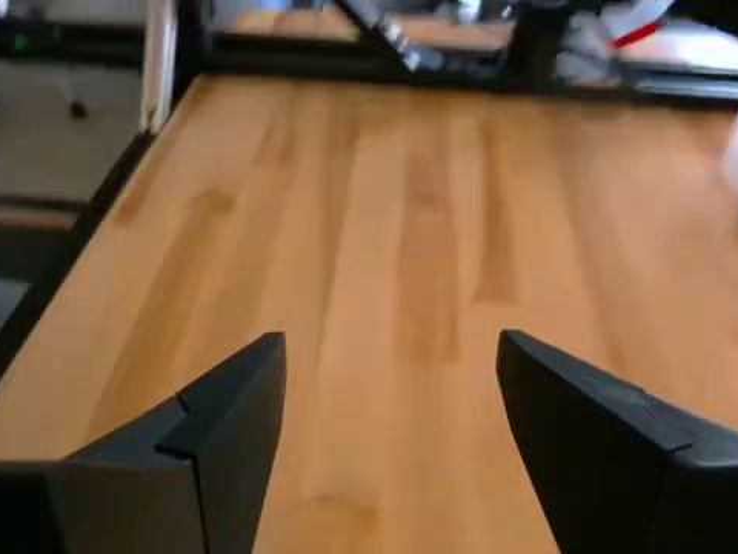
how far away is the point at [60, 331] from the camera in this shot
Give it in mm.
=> 309 mm.
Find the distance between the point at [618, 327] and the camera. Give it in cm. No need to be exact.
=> 33 cm.
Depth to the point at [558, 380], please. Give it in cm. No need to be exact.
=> 9 cm.
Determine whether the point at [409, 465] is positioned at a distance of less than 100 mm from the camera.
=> Nope.
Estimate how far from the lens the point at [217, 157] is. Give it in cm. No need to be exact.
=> 43 cm.
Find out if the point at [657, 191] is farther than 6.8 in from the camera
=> Yep.
